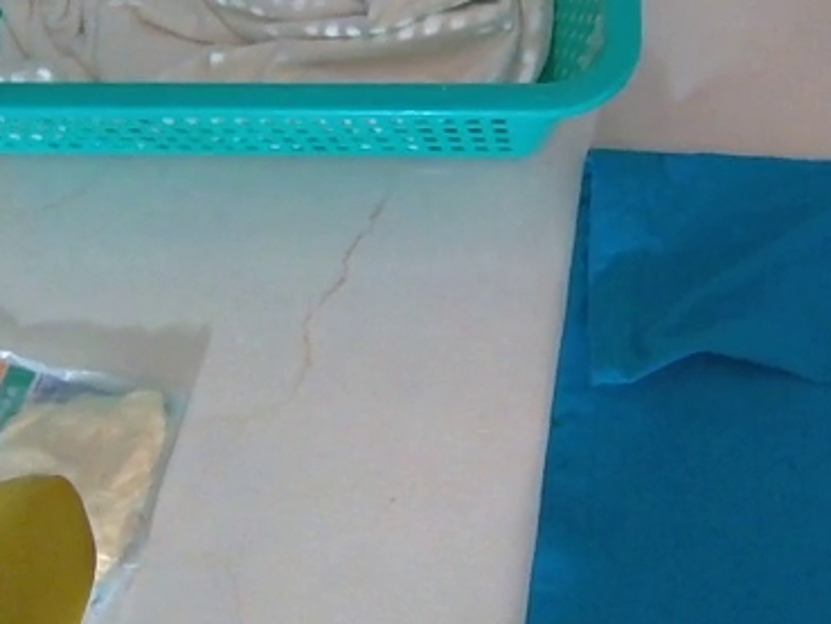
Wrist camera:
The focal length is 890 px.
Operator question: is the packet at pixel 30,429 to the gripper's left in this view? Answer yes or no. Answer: yes
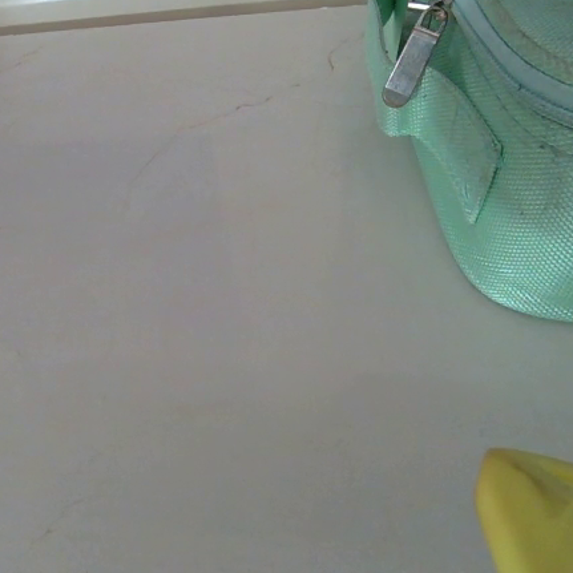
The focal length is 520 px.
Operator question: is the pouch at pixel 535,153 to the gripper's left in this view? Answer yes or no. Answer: no
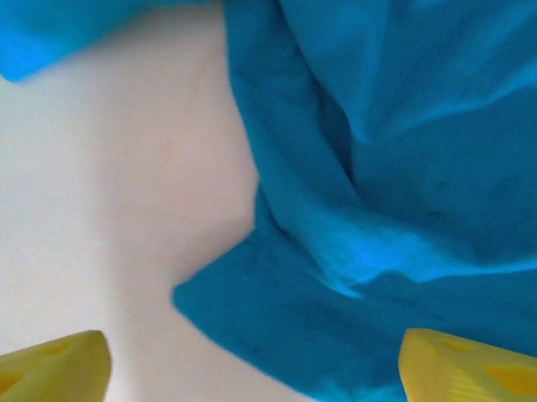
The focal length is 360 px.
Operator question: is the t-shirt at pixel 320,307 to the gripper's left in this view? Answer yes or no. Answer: no
